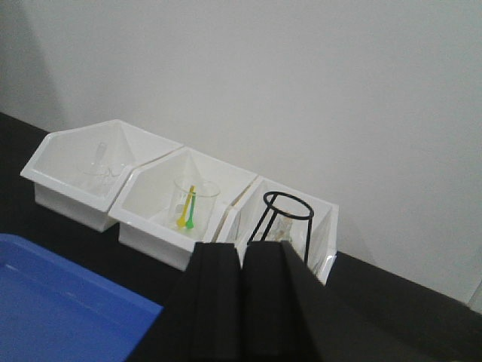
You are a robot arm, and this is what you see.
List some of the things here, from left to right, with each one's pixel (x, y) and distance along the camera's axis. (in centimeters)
- blue plastic tray: [53, 308], 43.0 cm
- white plastic bin: [77, 174], 66.9 cm
- white plastic bin: [141, 207], 61.0 cm
- clear plastic cup: [193, 198], 58.3 cm
- white plastic bin: [242, 218], 59.1 cm
- black wire stand: [269, 197], 62.6 cm

